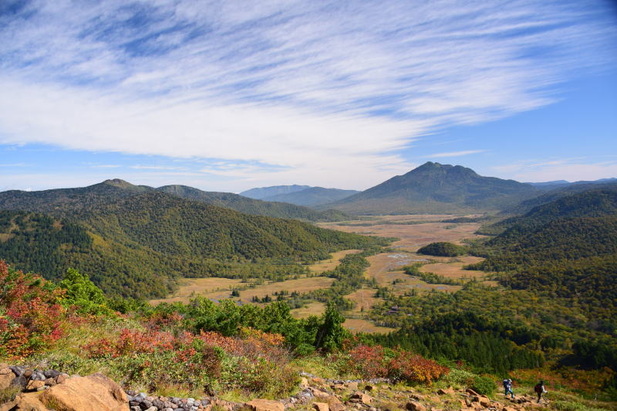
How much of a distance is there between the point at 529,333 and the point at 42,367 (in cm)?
8052

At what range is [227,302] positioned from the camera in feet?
123

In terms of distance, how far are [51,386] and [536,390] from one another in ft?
83.9

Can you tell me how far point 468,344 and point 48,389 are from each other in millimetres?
61622

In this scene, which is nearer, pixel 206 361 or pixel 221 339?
pixel 206 361

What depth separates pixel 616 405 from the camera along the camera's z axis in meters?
24.2

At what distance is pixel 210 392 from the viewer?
1137 centimetres

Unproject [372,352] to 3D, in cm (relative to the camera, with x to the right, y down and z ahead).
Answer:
(511, 1180, 2434)

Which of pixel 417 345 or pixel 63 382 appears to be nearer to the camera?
pixel 63 382

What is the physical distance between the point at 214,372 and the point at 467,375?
65.0 feet

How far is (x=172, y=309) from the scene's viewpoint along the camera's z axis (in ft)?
114

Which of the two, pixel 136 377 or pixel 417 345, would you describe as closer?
pixel 136 377

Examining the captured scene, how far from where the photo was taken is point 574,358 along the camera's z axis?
5091 centimetres

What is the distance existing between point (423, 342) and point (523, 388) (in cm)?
3582

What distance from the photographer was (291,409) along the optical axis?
36.2ft

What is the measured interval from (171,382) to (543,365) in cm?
6096

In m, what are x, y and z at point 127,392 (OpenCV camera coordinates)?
(-5.70, 5.90, 9.55)

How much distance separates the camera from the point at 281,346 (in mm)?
25453

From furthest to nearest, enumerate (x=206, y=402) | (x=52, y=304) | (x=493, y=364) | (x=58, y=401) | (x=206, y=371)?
1. (x=493, y=364)
2. (x=52, y=304)
3. (x=206, y=371)
4. (x=206, y=402)
5. (x=58, y=401)

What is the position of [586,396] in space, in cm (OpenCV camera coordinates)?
(2509, 1723, 2734)

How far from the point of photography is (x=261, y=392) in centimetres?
1241

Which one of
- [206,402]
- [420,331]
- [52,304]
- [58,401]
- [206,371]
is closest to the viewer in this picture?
[58,401]

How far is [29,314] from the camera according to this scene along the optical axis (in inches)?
471
